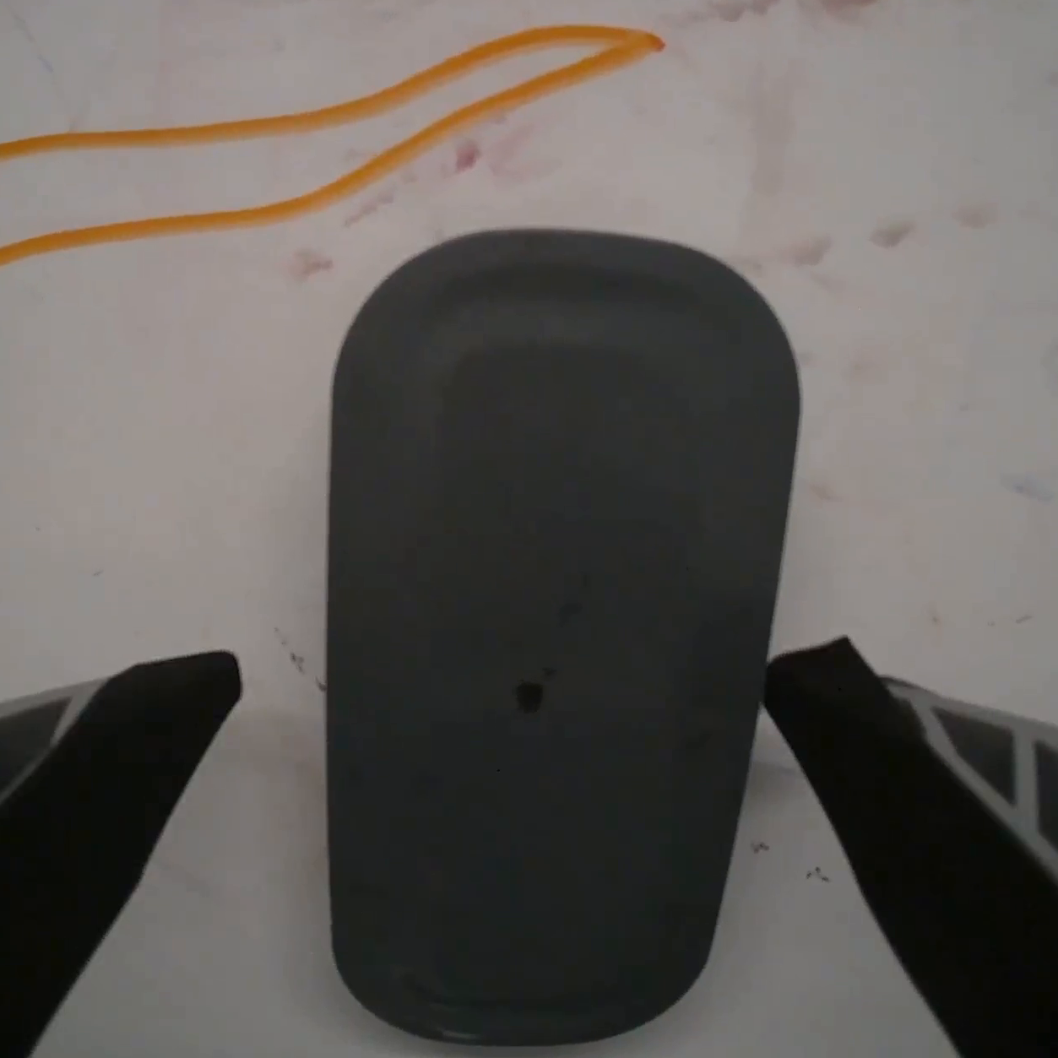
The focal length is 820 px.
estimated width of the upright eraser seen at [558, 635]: 5.8 centimetres
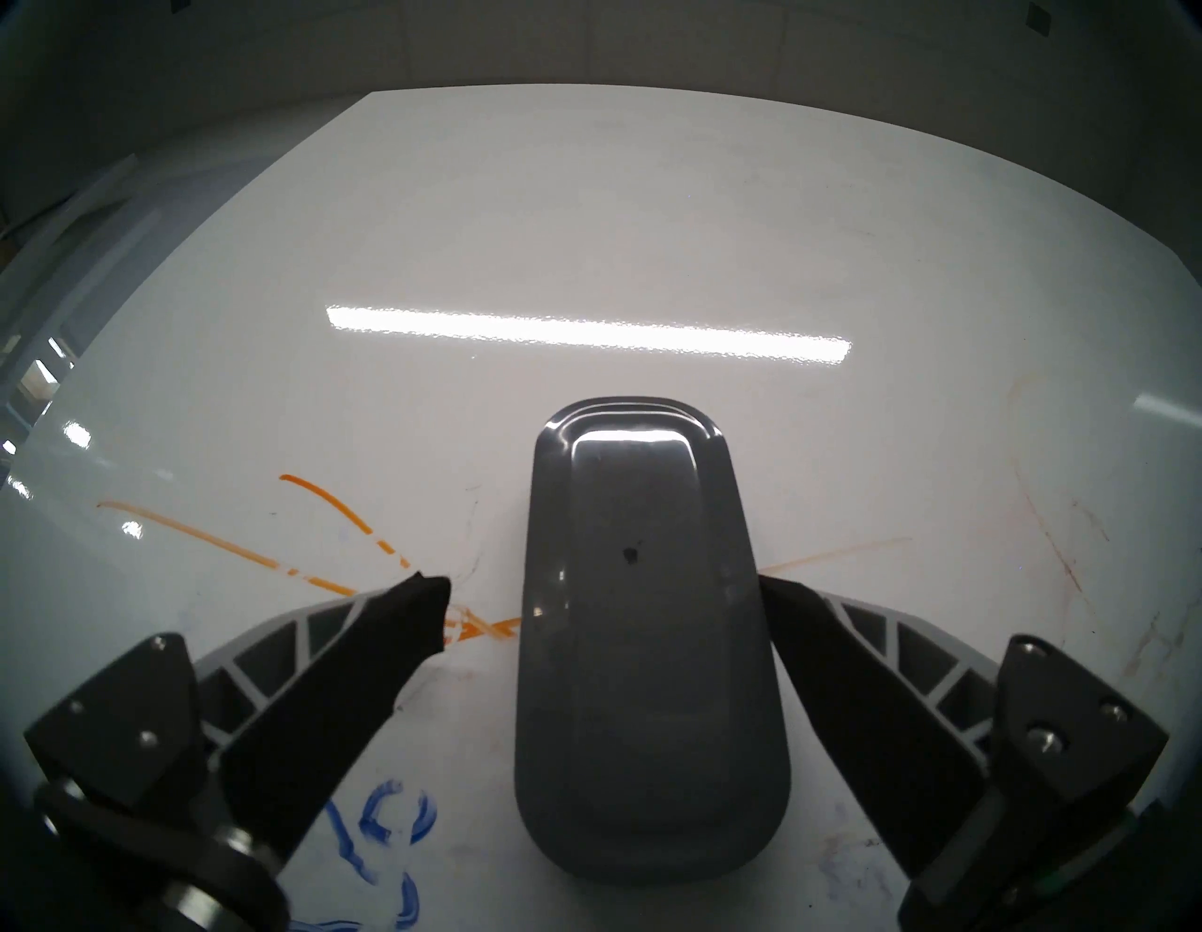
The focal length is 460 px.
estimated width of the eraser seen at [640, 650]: 5.4 centimetres
